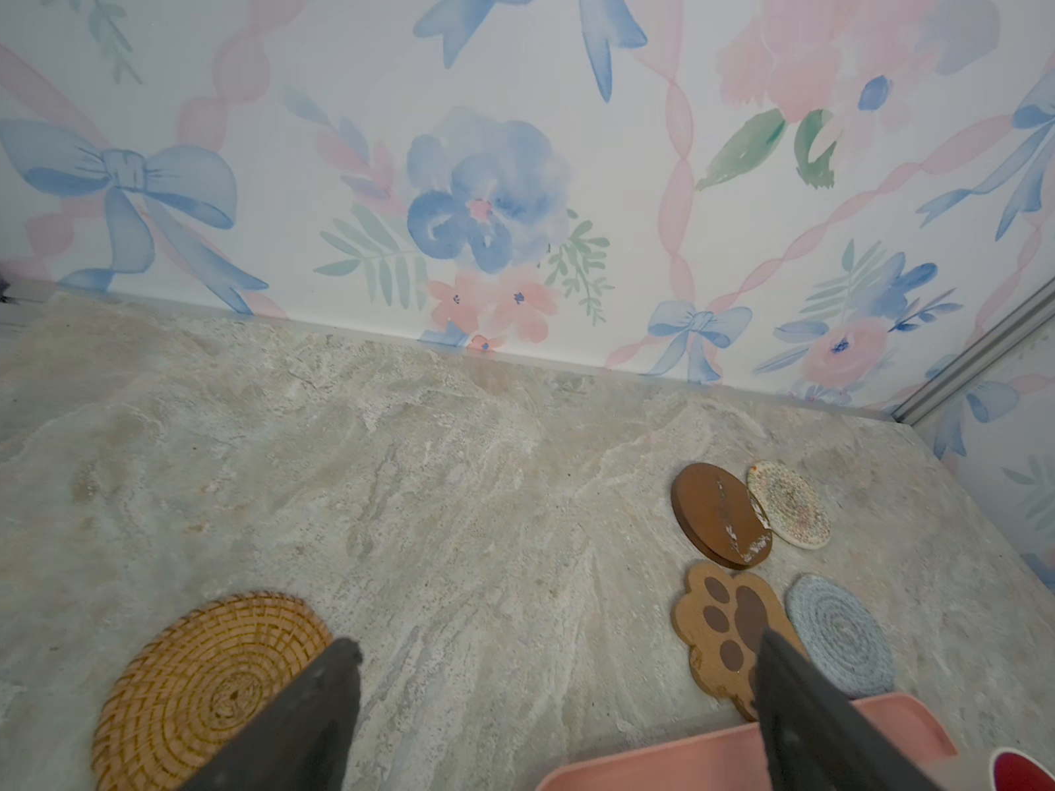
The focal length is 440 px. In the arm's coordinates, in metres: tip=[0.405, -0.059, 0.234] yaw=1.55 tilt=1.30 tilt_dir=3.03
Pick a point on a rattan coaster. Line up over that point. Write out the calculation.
Rattan coaster: at (214, 685)
Where the gripper would land: below the picture
Offset right in the picture ≈ -0.119 m
Offset up in the picture ≈ 0.042 m
Picture right, in the arm's axes = (cos(yaw), sin(yaw)) = (cos(1.55), sin(1.55)) = (0.021, 1.000)
Picture up, in the arm's axes = (-sin(yaw), cos(yaw)) = (-1.000, 0.021)
Move = offset right × picture right + offset up × picture up = -0.119 × (0.021, 1.000) + 0.042 × (-1.000, 0.021) = (-0.044, -0.118) m
New position = tip + move = (0.405, -0.059) + (-0.044, -0.118) = (0.361, -0.177) m
Length of the move = √((-0.044)² + (-0.118)²) = 0.126 m
Lined up before moving (within 0.02 m)? 0.126 ≥ 0.02, so no
